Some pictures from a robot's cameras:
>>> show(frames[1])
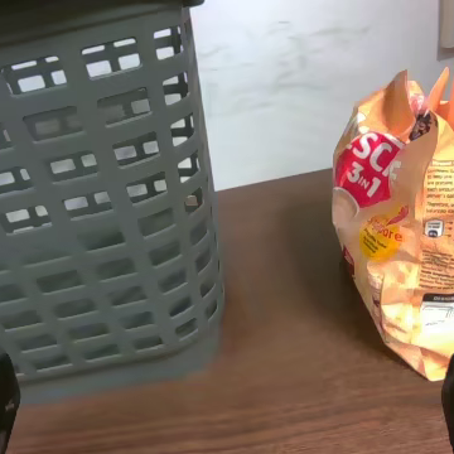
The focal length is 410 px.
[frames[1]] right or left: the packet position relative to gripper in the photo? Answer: right
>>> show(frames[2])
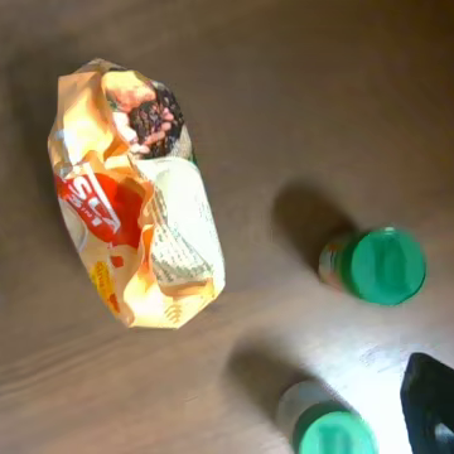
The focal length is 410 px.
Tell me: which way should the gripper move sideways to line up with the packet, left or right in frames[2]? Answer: left
